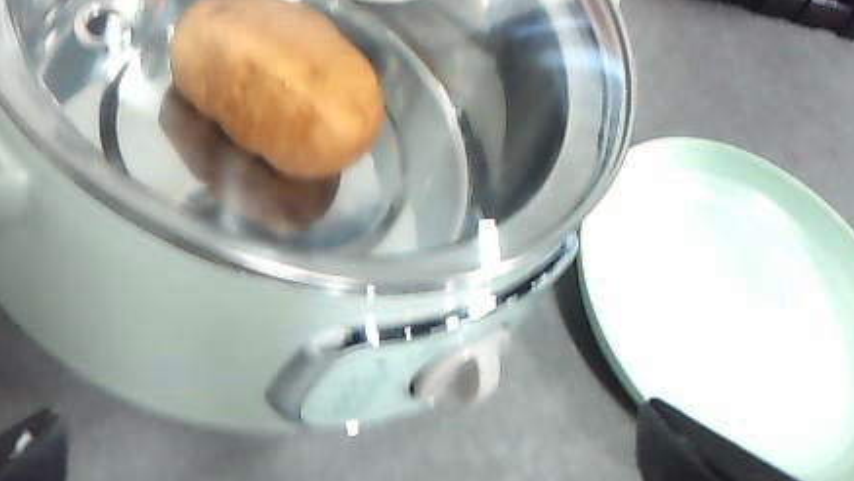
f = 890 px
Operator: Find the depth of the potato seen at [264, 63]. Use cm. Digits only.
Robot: 34.0
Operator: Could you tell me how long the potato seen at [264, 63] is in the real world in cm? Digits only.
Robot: 9.0
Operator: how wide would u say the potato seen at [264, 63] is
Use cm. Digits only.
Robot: 6.3
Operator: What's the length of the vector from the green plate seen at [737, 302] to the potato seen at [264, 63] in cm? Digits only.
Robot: 31.0
